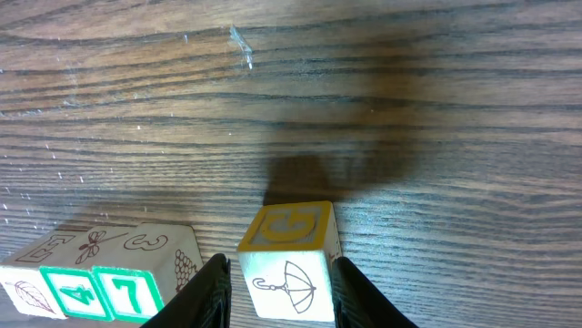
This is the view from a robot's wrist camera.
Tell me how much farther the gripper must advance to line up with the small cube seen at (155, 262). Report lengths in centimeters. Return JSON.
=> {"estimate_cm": 1.8}
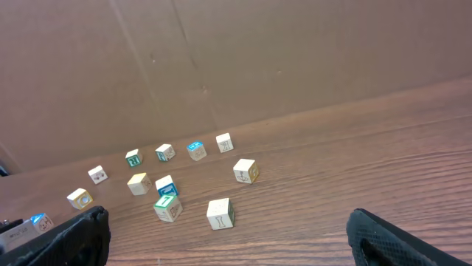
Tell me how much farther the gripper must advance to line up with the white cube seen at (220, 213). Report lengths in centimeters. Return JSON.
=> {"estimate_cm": 17.9}
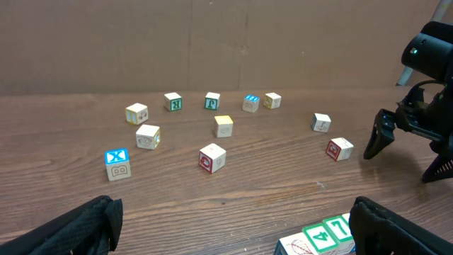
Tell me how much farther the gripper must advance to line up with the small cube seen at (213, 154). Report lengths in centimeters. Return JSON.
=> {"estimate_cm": 22.6}
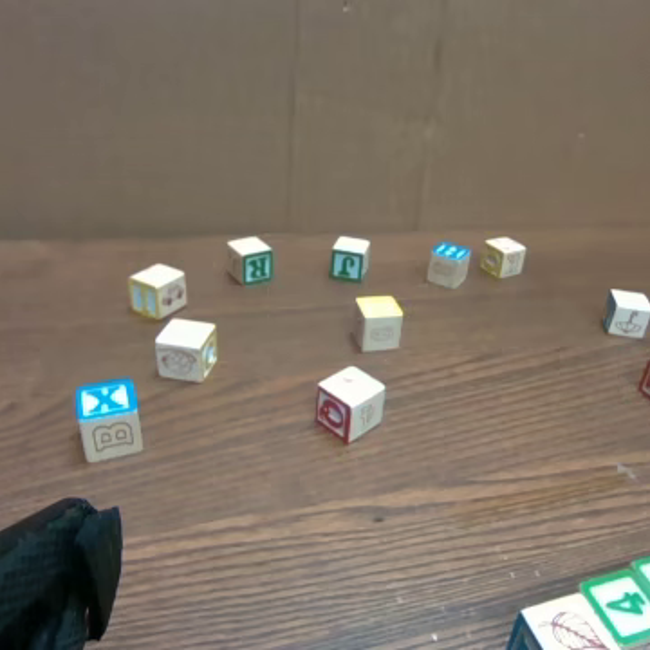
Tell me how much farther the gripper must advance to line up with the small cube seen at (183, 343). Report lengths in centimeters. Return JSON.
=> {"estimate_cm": 26.2}
